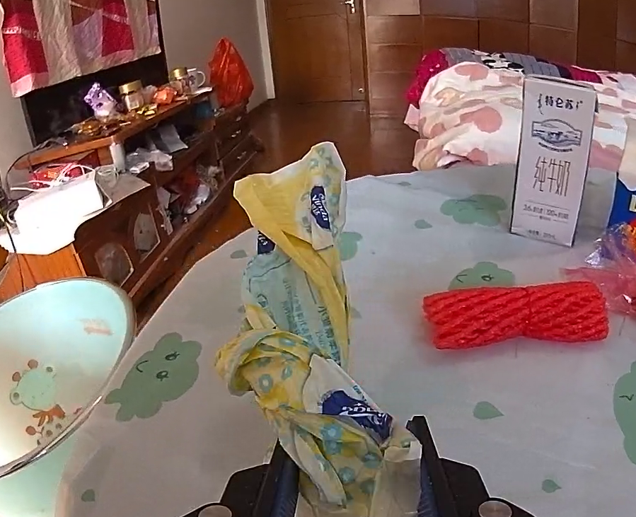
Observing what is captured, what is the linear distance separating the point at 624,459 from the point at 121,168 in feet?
4.423

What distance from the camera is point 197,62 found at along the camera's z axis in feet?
8.482

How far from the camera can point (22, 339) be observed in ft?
1.149

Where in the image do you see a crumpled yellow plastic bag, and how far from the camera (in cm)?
[312, 313], 12.7 cm

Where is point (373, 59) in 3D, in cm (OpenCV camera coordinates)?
(40.6, -156.8, 315.7)

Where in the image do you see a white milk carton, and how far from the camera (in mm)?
[552, 172], 287 mm

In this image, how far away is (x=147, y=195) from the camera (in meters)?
1.326

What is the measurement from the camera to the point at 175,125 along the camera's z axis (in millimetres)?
1711

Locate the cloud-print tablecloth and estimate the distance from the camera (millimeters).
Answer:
(567,497), 138 millimeters

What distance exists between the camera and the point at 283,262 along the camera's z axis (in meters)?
0.136

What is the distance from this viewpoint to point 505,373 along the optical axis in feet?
0.667

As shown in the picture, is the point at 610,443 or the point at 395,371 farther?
the point at 395,371

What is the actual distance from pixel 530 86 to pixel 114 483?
0.342m

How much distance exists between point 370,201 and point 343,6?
3673 millimetres

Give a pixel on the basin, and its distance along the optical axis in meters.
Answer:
(50,370), 0.374 meters

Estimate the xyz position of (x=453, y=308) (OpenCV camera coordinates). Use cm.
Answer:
(7.0, 2.5, 21.8)

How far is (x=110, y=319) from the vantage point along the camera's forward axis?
1.159ft

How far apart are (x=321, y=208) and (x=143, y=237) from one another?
4.227 feet

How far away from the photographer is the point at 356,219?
35.0cm

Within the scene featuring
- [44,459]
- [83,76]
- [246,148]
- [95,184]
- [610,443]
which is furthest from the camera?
[246,148]

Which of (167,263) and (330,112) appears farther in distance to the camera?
(330,112)
